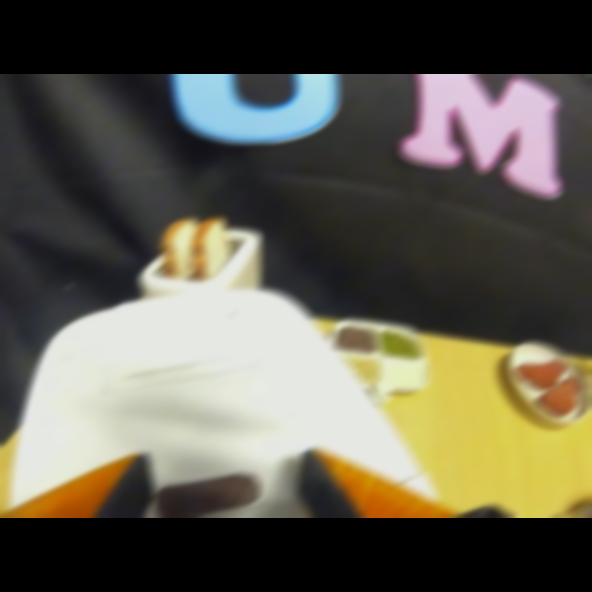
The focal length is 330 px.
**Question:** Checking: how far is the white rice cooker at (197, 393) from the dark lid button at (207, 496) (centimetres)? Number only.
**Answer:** 7.3

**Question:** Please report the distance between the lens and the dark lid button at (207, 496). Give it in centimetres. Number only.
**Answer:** 11.9

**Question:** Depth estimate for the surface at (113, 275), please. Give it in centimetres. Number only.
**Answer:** 63.7

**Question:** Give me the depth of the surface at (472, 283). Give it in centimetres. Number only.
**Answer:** 59.1

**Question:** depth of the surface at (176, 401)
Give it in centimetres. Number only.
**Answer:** 16.8

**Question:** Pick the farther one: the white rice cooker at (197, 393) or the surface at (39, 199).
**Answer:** surface at (39, 199)

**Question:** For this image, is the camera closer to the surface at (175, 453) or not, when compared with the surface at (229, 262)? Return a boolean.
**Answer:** true

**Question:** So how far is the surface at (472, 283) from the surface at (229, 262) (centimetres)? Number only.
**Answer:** 48.2

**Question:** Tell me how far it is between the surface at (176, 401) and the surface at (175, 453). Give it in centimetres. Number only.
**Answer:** 3.9

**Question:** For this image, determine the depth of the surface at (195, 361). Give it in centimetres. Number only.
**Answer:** 20.0

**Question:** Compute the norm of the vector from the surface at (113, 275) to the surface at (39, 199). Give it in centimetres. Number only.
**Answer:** 27.6

